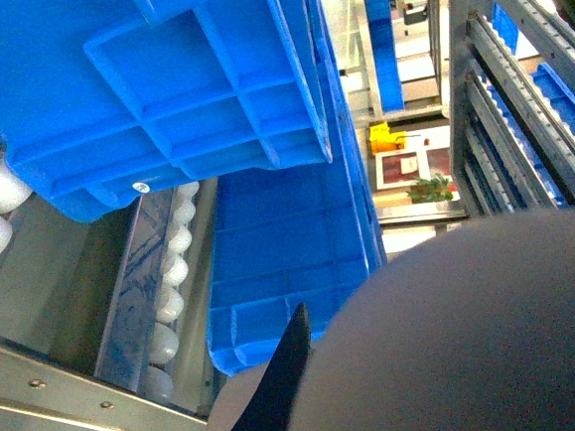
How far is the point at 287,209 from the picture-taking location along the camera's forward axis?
1.375 ft

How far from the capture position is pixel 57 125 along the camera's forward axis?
0.189 m

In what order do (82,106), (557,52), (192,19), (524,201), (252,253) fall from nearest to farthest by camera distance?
(192,19)
(82,106)
(252,253)
(557,52)
(524,201)

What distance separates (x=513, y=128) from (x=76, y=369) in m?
0.934

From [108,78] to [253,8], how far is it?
6.4cm

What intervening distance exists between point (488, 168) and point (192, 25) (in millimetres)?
1023

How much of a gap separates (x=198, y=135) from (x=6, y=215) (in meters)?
0.113

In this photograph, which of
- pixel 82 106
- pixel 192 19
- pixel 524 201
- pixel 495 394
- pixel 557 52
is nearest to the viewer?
pixel 495 394

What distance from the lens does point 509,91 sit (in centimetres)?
80.4

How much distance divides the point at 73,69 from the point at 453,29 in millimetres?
953

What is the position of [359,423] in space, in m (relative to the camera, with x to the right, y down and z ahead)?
(0.010, 0.029, 0.054)

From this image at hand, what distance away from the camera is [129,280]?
28.1 centimetres

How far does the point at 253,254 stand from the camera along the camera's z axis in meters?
0.398

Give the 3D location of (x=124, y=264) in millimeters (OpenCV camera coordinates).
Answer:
(-114, 35, 279)

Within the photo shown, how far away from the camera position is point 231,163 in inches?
8.43

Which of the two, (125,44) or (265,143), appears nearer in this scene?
(125,44)

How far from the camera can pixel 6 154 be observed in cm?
19.5

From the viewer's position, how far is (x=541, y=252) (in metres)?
0.058

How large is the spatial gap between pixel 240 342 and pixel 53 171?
219 mm

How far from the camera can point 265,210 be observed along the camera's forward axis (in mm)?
428

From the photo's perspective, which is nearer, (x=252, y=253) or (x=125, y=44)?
(x=125, y=44)

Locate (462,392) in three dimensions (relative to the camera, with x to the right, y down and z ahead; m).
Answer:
(0.022, 0.023, 0.050)

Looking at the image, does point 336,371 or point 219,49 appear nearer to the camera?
point 336,371
